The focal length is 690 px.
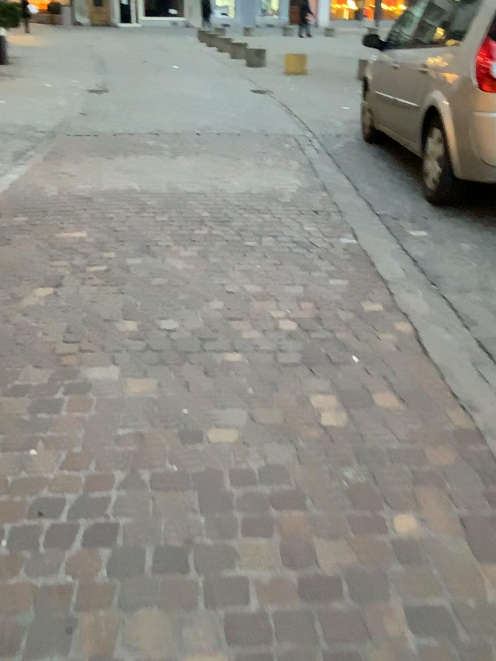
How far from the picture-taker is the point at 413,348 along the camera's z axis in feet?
9.56

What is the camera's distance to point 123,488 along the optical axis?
2.00 m

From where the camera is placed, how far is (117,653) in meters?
1.48

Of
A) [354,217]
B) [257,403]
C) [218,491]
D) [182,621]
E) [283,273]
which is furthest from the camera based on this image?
[354,217]

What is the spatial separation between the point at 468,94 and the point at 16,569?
3983 millimetres

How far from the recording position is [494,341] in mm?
3008

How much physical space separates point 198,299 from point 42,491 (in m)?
1.51

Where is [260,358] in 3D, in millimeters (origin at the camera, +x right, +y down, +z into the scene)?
(51, 110, 2783)

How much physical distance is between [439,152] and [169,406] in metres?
3.31

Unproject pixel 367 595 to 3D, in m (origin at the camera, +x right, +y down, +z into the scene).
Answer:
(0.29, 0.63, 1.65)

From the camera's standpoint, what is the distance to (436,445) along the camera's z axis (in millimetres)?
2260

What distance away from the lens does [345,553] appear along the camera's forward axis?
178 cm

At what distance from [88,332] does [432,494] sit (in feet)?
5.31

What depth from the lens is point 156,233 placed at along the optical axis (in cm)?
427

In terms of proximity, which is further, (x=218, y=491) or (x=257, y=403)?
(x=257, y=403)

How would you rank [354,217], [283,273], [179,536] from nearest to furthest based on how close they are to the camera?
1. [179,536]
2. [283,273]
3. [354,217]

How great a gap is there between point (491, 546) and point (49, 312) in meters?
2.16

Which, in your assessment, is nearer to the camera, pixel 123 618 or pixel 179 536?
pixel 123 618

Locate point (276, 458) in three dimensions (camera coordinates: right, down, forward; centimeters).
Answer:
(9, 40, 216)

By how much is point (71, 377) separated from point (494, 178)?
10.3 feet

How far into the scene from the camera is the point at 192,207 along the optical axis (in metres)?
4.81

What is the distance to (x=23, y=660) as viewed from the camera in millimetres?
1461
